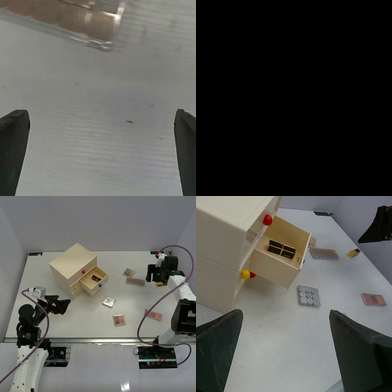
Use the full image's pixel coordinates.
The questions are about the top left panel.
The camera depth at the surface at (134, 176) is 278 mm.
From the viewpoint of this photo, the surface at (58, 150) is 284 mm away.
Taking depth into account, the surface at (71, 33) and the surface at (58, 150) are 97 mm apart.
Relative to the camera, the surface at (155, 165) sits at a depth of 274 mm.
The estimated depth of the surface at (12, 39) from the camera is 272 mm.
